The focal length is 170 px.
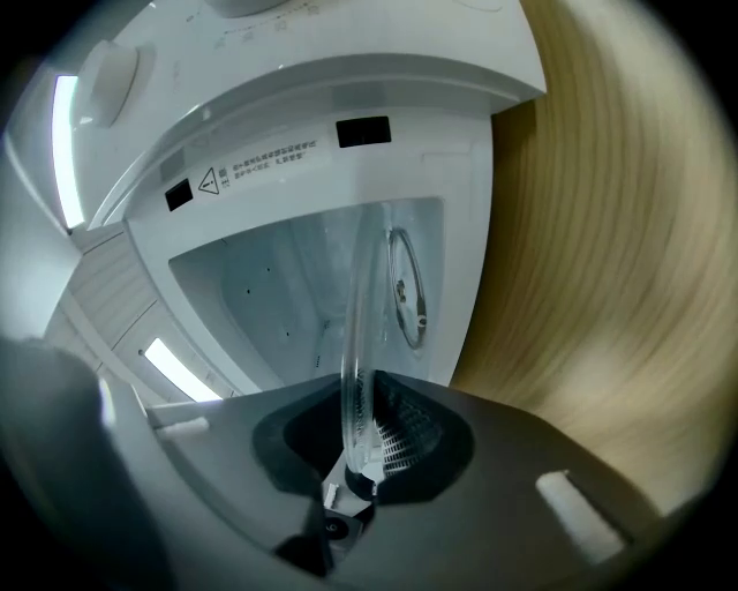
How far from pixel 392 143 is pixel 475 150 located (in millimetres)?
42

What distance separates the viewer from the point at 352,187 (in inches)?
2.76

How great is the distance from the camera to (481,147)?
0.061m

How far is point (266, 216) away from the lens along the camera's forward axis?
0.237ft

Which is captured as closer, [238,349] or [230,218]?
[230,218]

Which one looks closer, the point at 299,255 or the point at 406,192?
the point at 406,192

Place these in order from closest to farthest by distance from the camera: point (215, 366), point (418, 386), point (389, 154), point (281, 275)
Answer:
point (389, 154), point (418, 386), point (215, 366), point (281, 275)

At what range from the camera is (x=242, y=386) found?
0.145 metres

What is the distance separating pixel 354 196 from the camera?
7.3 cm

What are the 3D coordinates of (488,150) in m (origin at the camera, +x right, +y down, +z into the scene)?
(0.059, -0.070, 0.062)

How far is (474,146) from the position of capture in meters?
0.061

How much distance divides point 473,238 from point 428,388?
0.085m

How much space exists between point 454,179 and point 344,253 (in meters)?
0.316

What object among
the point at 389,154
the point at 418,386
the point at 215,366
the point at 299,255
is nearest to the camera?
the point at 389,154

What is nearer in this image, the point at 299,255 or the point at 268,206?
the point at 268,206

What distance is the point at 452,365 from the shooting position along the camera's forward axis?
0.495ft

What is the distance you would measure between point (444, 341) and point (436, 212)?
0.097 metres

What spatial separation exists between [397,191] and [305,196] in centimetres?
4.2

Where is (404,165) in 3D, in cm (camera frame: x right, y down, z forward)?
(1.5, -5.6, 6.7)

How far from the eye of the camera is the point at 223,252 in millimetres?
135

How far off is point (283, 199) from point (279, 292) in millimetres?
239

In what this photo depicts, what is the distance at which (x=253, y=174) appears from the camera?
2.39 inches

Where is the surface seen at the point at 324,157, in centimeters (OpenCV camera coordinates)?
(-1.9, -5.7, 6.2)
